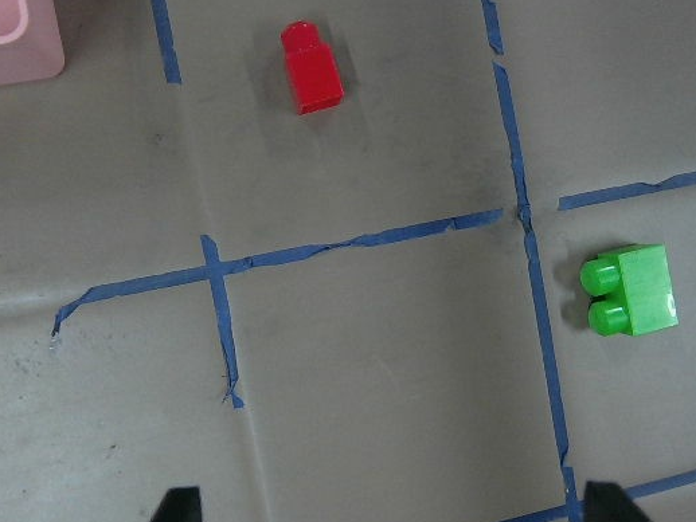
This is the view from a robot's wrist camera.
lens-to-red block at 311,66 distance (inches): 17
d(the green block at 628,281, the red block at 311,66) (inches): 11
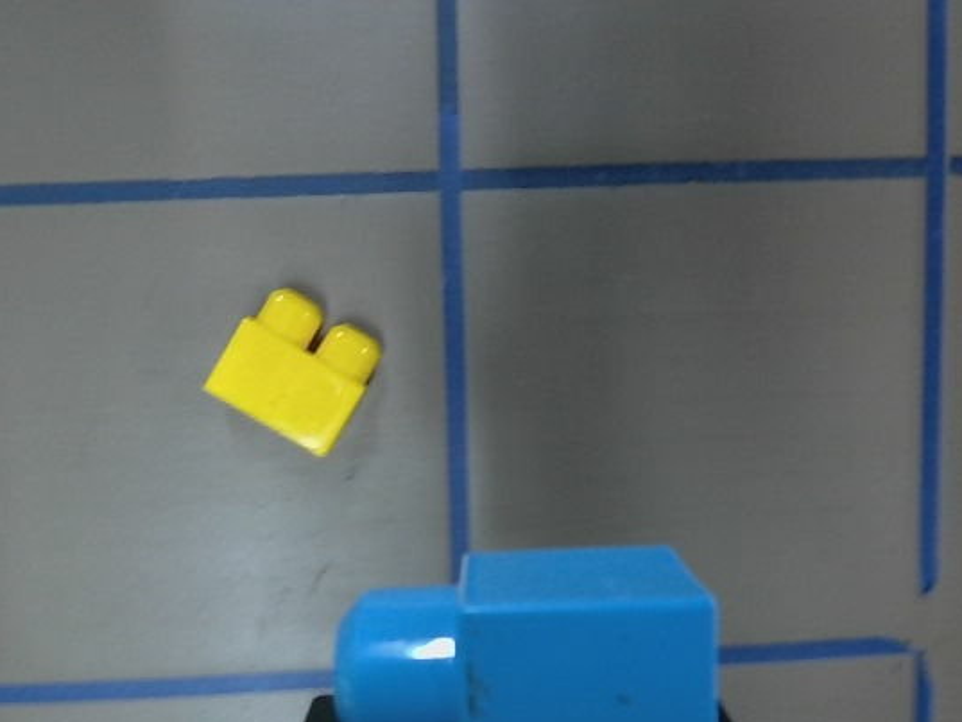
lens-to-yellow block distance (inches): 15
